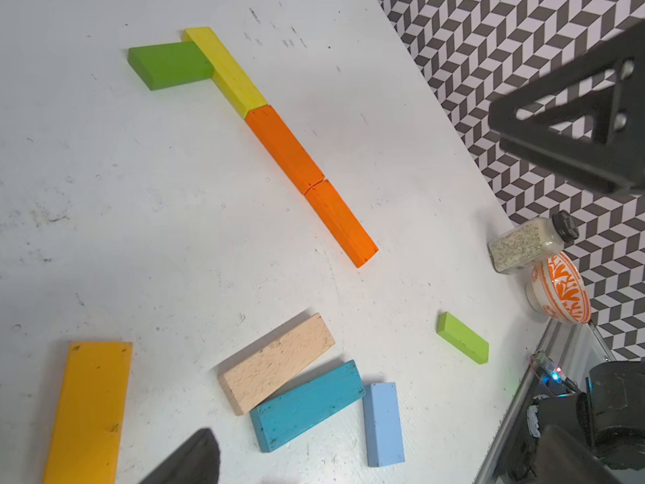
Checking: how far is the spot at <368, 288> from my camera right now in millimeters? Just the number.
358
Checking: how far is the spot at <57, 93> from my camera right now in millimeters? Just the number.
275
Checking: how far is the spot at <314, 283> from my camera right now in millimeters? Just the number.
327
Checking: how far is the spot at <70, 87> from my camera right now in millimeters? Just the number.
281
Checking: how far is the spot at <11, 433> from my camera right now in millimeters? Just the number.
197
Checking: how far is the spot at <155, 46> from my camera right now in millimeters? Just the number.
317
